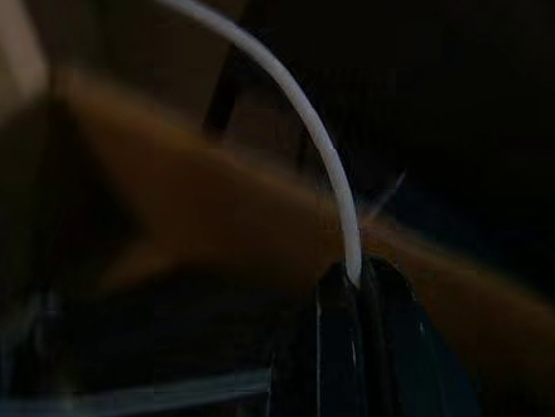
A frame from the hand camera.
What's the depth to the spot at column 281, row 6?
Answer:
364 millimetres.
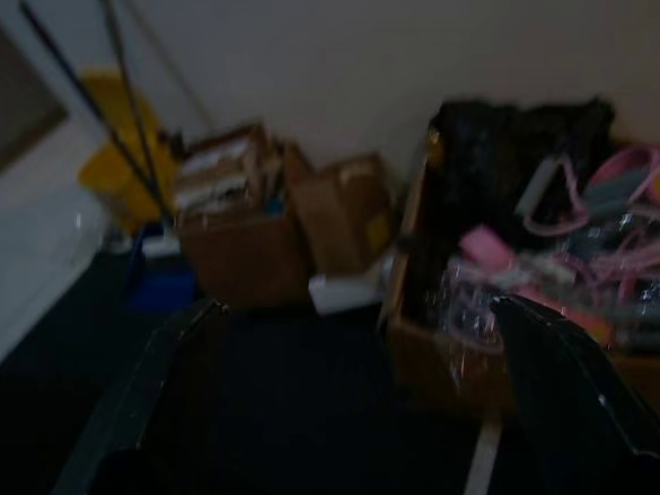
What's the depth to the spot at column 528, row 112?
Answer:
772 millimetres.
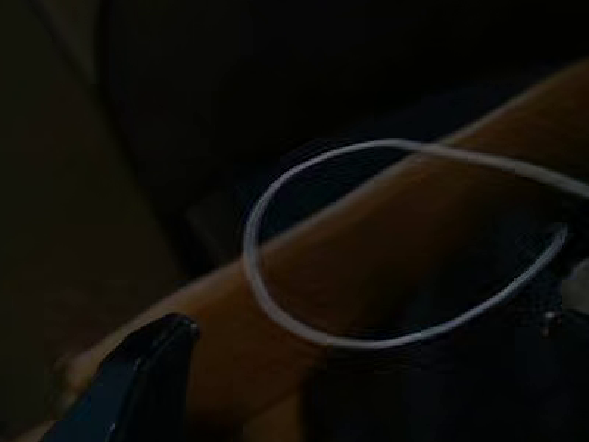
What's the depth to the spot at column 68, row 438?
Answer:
75 millimetres.
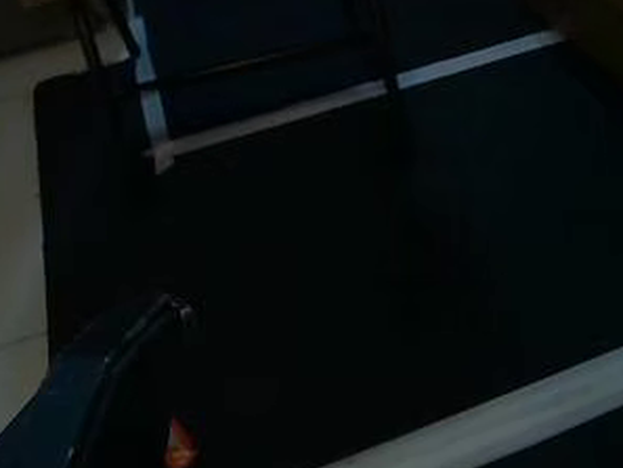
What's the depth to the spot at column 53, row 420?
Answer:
80 millimetres.
